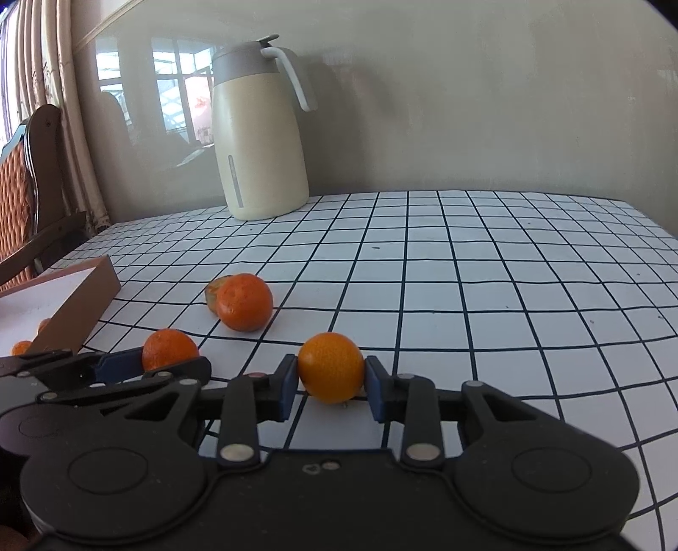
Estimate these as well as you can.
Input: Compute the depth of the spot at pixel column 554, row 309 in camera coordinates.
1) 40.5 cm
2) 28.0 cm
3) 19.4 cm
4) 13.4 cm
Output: 3
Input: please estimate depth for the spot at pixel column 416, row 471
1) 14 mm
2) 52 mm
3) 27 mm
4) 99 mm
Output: 2
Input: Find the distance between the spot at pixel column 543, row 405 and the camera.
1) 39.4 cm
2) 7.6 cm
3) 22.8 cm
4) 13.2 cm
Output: 4
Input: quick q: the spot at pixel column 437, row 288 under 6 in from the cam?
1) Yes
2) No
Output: 2
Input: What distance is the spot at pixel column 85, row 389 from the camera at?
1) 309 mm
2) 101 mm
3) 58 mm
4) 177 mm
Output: 2
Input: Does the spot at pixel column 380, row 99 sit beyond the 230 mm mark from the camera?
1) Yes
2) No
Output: 1
